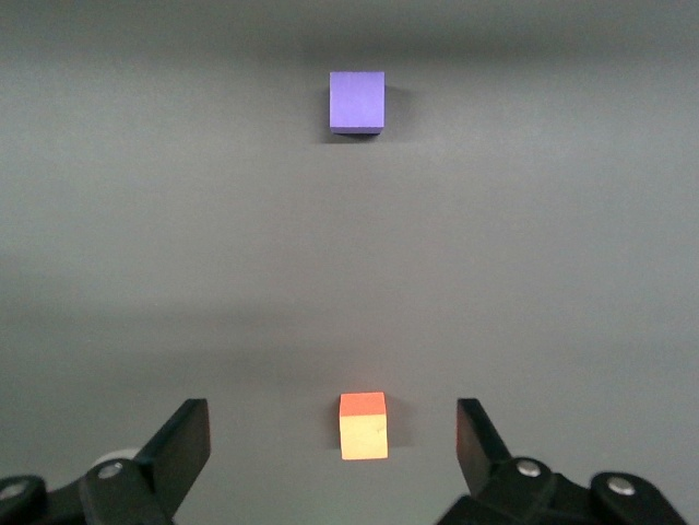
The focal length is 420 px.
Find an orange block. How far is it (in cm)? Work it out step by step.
Location: (363, 424)
Edge pixels: (362, 393), (364, 460)
Size in pixels = sqrt((364 - 362)^2 + (460 - 393)^2) = 67 px
Physical size ≈ 8.5 cm
Depth = focal length * physical size / size in pixels = 420 * 8.5 / 67 = 53.3 cm
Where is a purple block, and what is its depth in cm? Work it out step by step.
Location: (357, 101)
Edge pixels: (357, 71), (357, 135)
Size in pixels = 135 - 71 = 64 px
Physical size ≈ 7.0 cm
Depth = focal length * physical size / size in pixels = 420 * 7.0 / 64 = 45.9 cm
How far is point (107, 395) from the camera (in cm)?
60.5
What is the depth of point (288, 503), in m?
0.63
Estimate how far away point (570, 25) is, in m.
0.51
